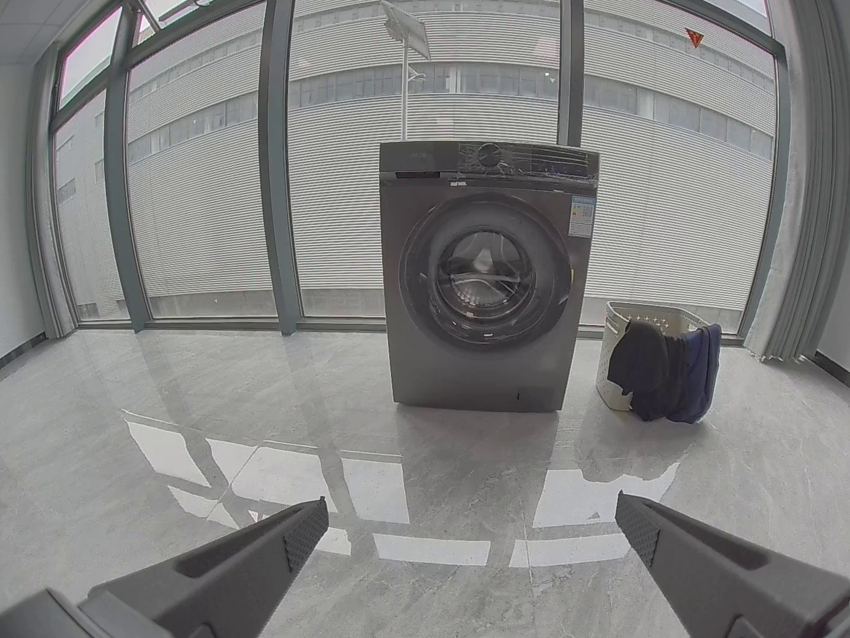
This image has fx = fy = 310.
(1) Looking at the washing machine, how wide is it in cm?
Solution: 57.4 centimetres
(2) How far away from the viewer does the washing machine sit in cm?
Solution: 78.2 centimetres
